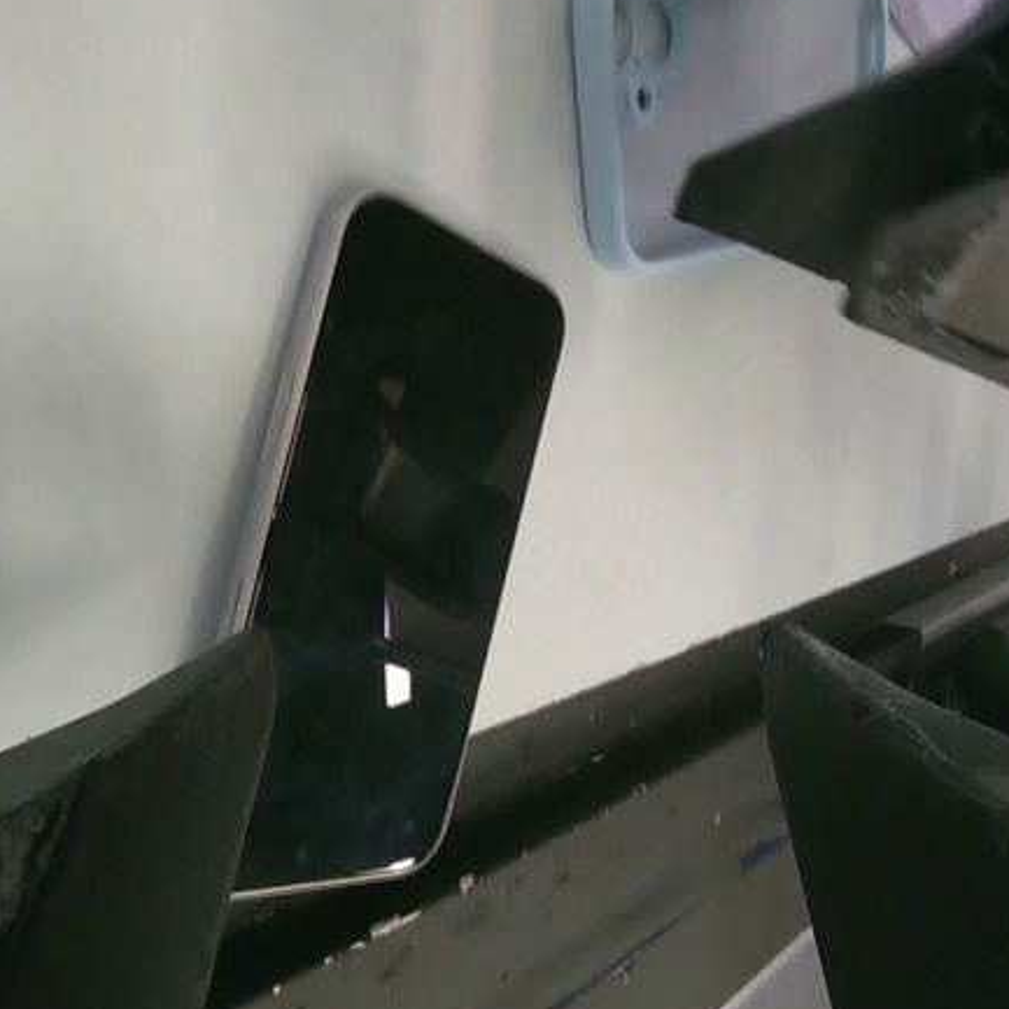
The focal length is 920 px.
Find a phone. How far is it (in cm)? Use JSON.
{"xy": [418, 364], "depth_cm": 19.4}
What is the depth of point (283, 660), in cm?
18.2
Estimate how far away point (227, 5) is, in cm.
16.0
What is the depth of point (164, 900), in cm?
10.6
